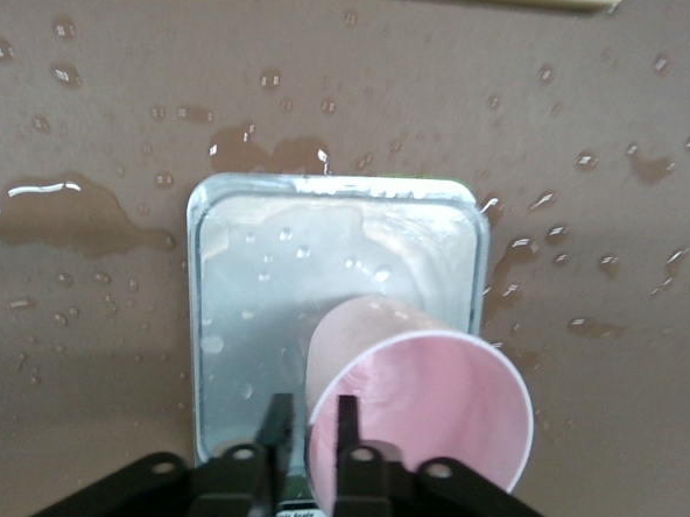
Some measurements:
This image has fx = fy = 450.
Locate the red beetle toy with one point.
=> red beetle toy not found
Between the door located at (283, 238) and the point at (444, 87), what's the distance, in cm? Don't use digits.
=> can't see any door
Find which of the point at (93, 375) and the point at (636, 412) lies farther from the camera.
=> the point at (636, 412)
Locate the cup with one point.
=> (432, 398)
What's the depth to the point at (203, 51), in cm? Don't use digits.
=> twenty-two centimetres
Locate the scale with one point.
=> (259, 298)
